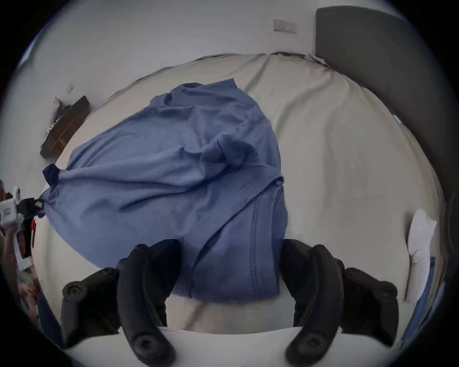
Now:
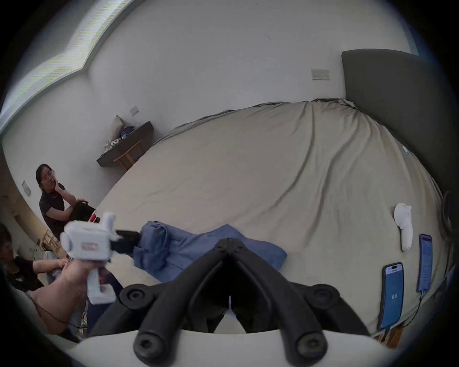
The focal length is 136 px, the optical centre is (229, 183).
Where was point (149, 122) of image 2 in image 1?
[84, 97]
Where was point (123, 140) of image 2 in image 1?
[58, 123]
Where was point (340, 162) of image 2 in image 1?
[305, 110]
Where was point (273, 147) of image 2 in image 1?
hidden
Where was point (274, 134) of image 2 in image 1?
[199, 79]
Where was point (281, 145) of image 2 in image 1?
hidden
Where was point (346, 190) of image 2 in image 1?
[324, 169]
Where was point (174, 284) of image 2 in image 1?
on the gripper
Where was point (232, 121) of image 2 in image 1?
[161, 77]
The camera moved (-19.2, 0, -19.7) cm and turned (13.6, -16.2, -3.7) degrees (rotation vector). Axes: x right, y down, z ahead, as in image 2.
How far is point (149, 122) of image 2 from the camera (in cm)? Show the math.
Match in image 1: (84, 97)
Lens distortion: too large to triangulate
Depth by eye ≈ 151.9 cm
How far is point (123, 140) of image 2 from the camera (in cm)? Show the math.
Match in image 1: (58, 123)
Lens distortion: too large to triangulate
Depth by eye ≈ 119.1 cm
